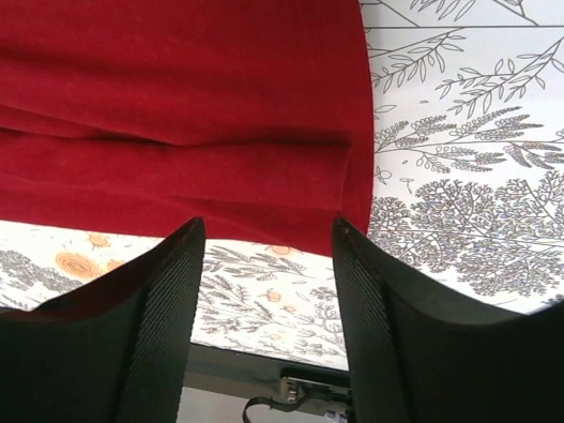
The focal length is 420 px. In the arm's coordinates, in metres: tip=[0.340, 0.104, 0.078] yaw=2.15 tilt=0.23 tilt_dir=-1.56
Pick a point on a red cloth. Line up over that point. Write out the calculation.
Red cloth: at (146, 70)
Going straight down, the gripper lands at: (295, 120)
Offset right in the image ≈ -0.070 m
Offset up in the image ≈ 0.019 m
Image right, in the arm's axes = (cos(yaw), sin(yaw)) = (cos(2.15), sin(2.15)) = (-0.547, 0.837)
Image up, in the arm's axes = (-sin(yaw), cos(yaw)) = (-0.837, -0.547)
Move = offset right × image right + offset up × image up = -0.070 × (-0.547, 0.837) + 0.019 × (-0.837, -0.547) = (0.022, -0.069) m
Goal = tip + move = (0.340, 0.104) + (0.022, -0.069) = (0.362, 0.035) m
Distance to move = √(0.022² + (-0.069)²) = 0.072 m
Already lined up (within 0.02 m)? 0.072 ≥ 0.02, so no
